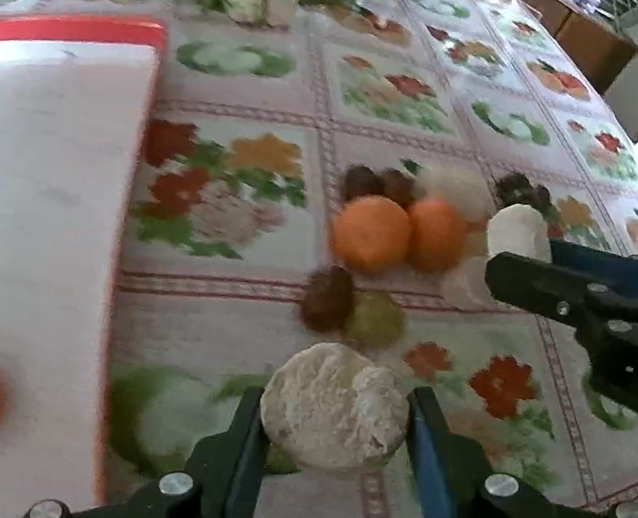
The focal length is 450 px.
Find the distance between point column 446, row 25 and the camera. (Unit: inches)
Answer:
Roughly 18.0 inches.
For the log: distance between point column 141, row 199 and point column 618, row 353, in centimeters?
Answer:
Roughly 20.3 centimeters.
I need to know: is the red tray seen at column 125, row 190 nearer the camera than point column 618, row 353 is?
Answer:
No.
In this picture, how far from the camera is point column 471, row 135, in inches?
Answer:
Roughly 12.7 inches.
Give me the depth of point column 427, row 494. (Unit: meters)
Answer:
Roughly 0.083 meters.
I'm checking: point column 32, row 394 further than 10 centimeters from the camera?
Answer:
Yes.
